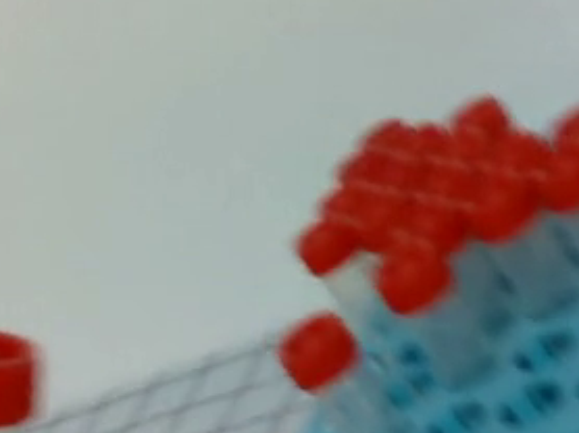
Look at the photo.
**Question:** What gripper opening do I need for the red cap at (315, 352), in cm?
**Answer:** 2.5 cm

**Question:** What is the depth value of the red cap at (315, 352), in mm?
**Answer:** 430 mm

